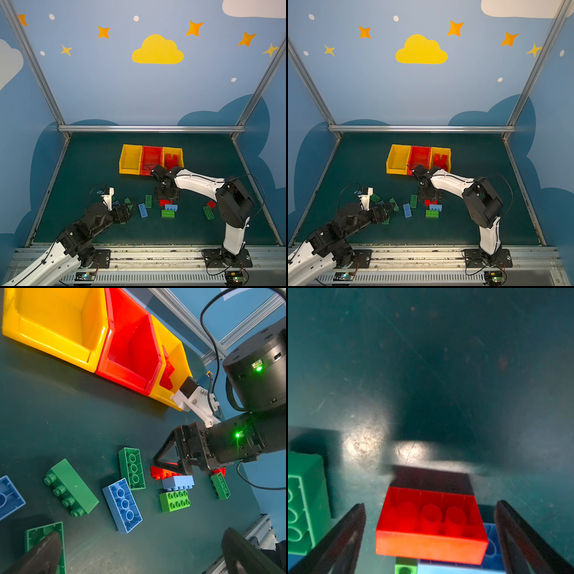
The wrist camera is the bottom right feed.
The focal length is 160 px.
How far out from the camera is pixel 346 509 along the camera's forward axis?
0.416ft

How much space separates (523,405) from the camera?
98 millimetres

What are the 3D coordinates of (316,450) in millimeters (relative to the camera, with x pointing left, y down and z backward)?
(79, 12, -106)

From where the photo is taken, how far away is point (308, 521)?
0.320 ft

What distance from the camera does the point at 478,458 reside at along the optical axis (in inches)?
4.38

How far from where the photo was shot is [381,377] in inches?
3.51

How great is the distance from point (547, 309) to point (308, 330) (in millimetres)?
122

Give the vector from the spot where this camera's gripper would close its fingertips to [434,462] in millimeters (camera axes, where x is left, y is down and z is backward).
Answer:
(-8, -25, -15)

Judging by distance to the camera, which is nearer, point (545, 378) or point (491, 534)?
point (545, 378)

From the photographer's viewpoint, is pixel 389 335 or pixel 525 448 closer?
pixel 389 335

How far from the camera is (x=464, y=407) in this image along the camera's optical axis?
9.7 centimetres

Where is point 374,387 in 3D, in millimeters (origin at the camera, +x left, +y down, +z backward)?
(33, -24, -91)

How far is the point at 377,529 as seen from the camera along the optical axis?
0.092 metres

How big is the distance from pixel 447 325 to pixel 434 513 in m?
0.100

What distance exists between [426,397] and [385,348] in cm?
3.3

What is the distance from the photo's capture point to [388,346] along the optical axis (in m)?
0.083

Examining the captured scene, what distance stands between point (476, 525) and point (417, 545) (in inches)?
1.43

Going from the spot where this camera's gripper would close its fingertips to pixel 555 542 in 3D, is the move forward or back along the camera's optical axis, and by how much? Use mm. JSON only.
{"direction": "forward", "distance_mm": 47}

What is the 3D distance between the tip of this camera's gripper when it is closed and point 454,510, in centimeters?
2.2

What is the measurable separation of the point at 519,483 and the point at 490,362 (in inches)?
3.25

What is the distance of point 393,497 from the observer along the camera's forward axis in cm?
10.8

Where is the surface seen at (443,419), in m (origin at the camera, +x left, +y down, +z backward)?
(-0.008, -0.007, -0.100)

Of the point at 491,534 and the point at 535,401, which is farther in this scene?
the point at 491,534

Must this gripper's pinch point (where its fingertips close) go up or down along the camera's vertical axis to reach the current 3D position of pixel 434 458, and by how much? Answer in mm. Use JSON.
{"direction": "up", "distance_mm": 29}
